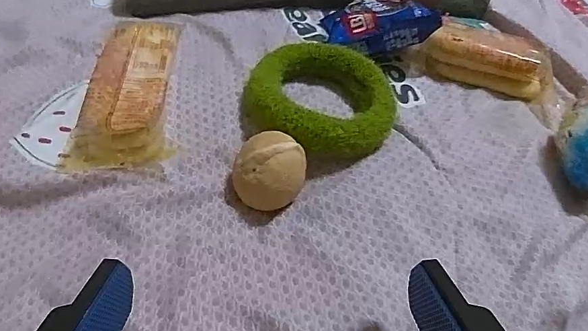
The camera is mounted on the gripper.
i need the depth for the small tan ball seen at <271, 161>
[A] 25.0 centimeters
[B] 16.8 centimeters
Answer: [B]
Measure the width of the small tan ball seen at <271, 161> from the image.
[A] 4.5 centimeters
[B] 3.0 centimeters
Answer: [B]
